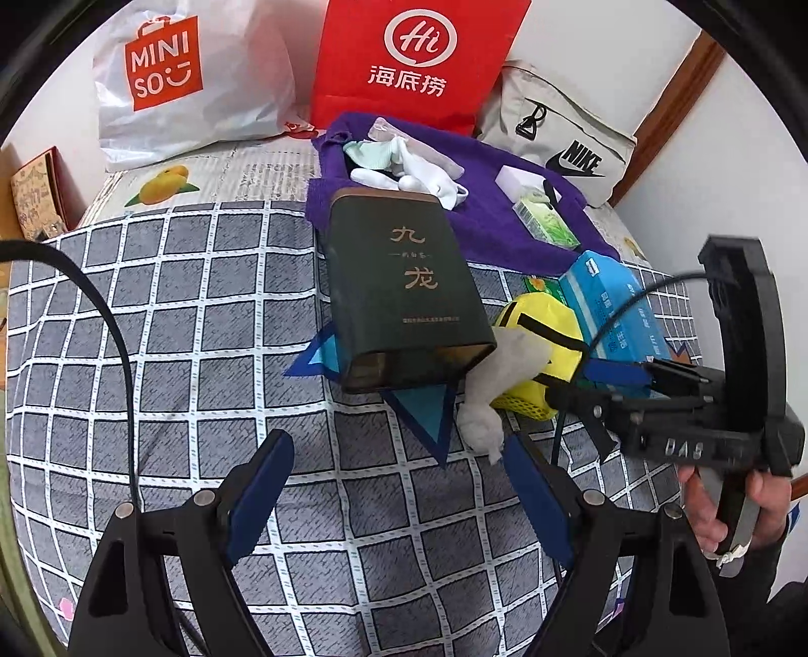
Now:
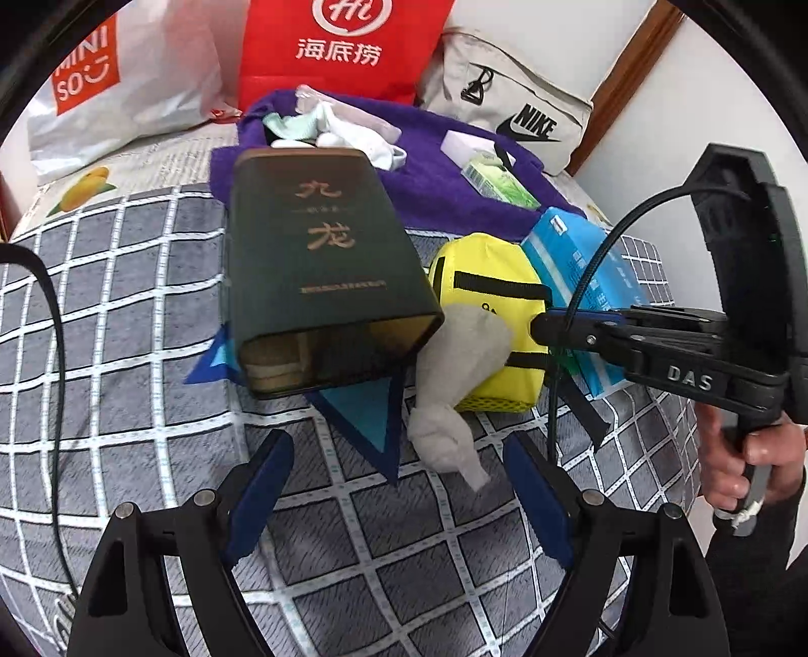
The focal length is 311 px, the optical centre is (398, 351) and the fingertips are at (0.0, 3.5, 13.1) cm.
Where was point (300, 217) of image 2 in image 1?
[396, 259]
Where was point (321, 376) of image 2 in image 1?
[394, 380]
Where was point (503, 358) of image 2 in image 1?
[532, 373]
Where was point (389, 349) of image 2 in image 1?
[449, 361]
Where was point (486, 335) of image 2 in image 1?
[520, 352]
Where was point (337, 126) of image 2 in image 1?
[409, 161]
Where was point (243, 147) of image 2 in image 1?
[336, 182]
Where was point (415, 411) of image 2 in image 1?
[463, 407]
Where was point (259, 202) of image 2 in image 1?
[363, 242]
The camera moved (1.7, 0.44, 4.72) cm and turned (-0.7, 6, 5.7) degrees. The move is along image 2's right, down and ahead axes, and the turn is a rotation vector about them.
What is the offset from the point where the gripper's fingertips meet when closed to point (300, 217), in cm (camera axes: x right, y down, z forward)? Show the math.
Same point in image 1: (396, 259)
Lens distortion: too large to triangulate
Depth ≈ 11.5 cm
Right of the camera ≈ -4.0 cm
Down from the camera ≈ -5.5 cm
Offset = (right, down, depth) - fingertips = (-4.0, -5.5, 11.5) - (0.0, 3.5, 13.1) = (-4.0, -9.0, -1.6) cm
If I closed now, would that point be between the fingertips? no
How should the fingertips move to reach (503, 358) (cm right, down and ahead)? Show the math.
Same point in image 1: (532, 373)
Lens distortion: small
Corrected for the turn = (532, 373) rotated by (0.7, -6, -5.7) degrees = (496, 357)
Shift in x = 496 - 503 = -7 px, too small to triangulate
Depth ≈ 15.5 cm
Right of the camera ≈ 5.5 cm
Down from the camera ≈ 0.3 cm
Offset = (right, down, depth) - fingertips = (5.5, 0.3, 15.5) - (0.0, 3.5, 13.1) = (5.5, -3.2, 2.4) cm
If I closed now, would that point be between the fingertips? no
